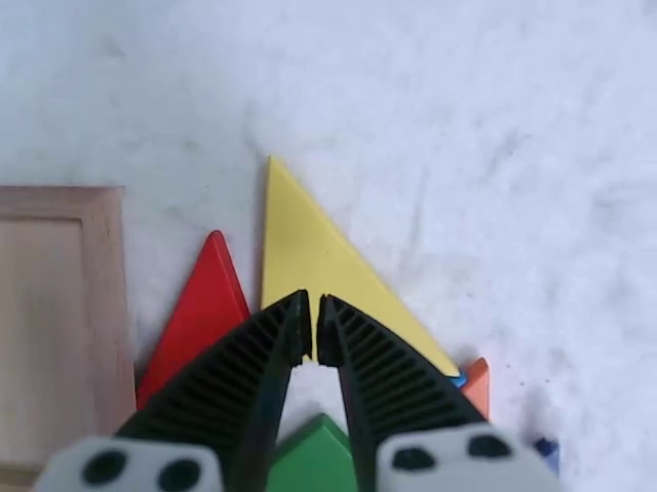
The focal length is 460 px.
(1) How long would a straight line from the spot at pixel (509, 379) to the spot at pixel (434, 44) be (inches)? Return JSON.
Solution: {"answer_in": 4.6}
(2) Measure the spot at pixel (45, 295) to the spot at pixel (28, 73), straight line. (Unit: inches) Return JSON.
Solution: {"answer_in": 3.1}
(3) Q: distance between the spot at pixel (237, 199) and the spot at pixel (528, 104) (inches)? Return JSON.
Solution: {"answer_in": 4.1}
(4) Camera distance of the spot at pixel (528, 104) (inches)? Return JSON.
Solution: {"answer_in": 6.0}
(5) distance from camera to the spot at pixel (509, 379) (inches)? Return JSON.
Solution: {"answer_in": 6.5}
(6) Camera-to-spot at pixel (237, 199) range (inches)? Return JSON.
Solution: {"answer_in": 6.4}
(7) depth from camera for the spot at pixel (434, 44)
(Unit: inches) Return JSON.
Solution: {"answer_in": 6.0}
